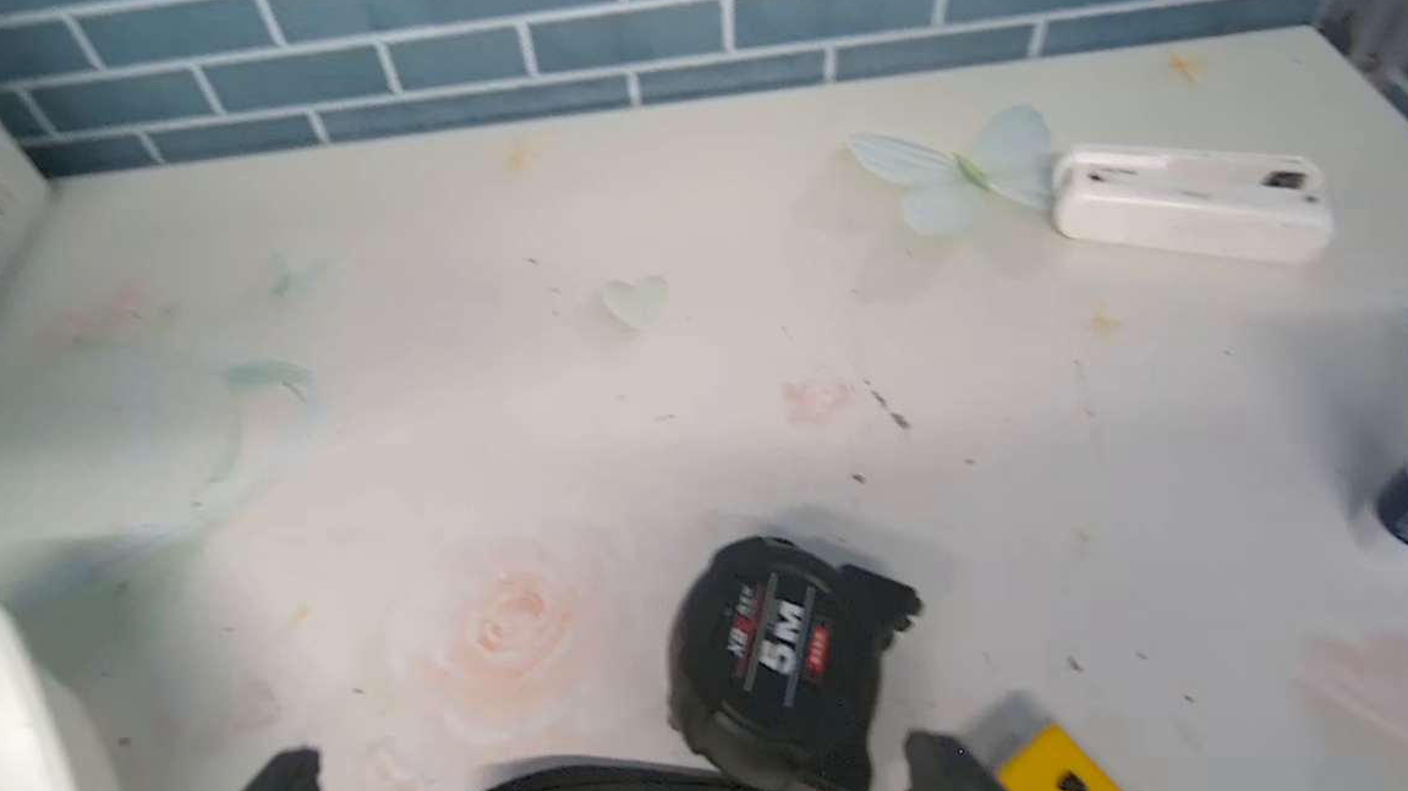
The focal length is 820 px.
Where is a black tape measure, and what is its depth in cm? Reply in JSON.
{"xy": [781, 636], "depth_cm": 25.9}
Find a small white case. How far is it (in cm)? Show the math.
Location: (1212, 203)
Opposite edges: (1190, 252), (1196, 151)
Span in pixels = sqrt((1196 - 1190)^2 + (252 - 151)^2) = 101 px
Actual span: about 4.4 cm
Distance = focal length * actual span / span in pixels = 820 * 4.4 / 101 = 35.7 cm
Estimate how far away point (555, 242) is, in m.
0.448
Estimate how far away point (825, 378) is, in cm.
36.7
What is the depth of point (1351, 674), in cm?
26.6
